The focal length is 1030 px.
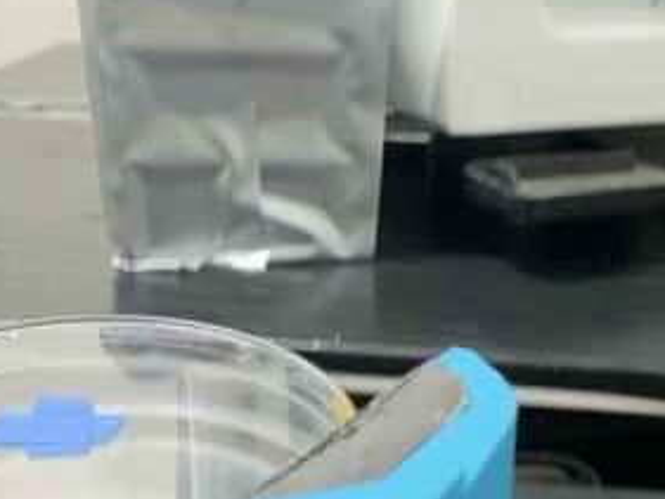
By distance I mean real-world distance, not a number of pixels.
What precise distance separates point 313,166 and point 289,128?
0.047 ft

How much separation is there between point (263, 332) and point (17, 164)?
0.209 meters

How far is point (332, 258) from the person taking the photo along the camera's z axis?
341 millimetres

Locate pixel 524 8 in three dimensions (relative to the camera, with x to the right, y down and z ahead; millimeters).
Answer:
(63, -79, 334)

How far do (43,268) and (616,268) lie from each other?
0.186 m

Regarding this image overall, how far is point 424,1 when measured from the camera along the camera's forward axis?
33.9cm

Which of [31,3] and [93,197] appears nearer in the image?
[93,197]

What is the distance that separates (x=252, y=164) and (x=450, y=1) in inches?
3.21

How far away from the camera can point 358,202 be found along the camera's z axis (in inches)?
13.18

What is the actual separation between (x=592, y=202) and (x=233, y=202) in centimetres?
11.4

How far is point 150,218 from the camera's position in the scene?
0.333m

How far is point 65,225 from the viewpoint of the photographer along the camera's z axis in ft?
1.243

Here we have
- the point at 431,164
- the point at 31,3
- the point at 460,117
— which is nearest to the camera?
the point at 460,117

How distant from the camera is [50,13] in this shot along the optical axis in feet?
3.345

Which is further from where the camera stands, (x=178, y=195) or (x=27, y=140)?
(x=27, y=140)

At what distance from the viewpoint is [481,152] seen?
1.220 feet

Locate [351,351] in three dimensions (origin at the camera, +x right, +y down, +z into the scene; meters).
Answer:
(0.005, 0.028, 0.281)

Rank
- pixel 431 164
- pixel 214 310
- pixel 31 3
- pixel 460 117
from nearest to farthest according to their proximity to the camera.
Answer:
1. pixel 214 310
2. pixel 460 117
3. pixel 431 164
4. pixel 31 3

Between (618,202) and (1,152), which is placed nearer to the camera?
(618,202)

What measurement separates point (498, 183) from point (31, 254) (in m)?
0.156

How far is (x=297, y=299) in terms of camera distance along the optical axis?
0.313 meters

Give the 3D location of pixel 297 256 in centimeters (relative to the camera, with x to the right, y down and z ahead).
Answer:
(-1.2, 0.2, 34.0)

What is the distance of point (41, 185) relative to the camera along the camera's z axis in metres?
0.426
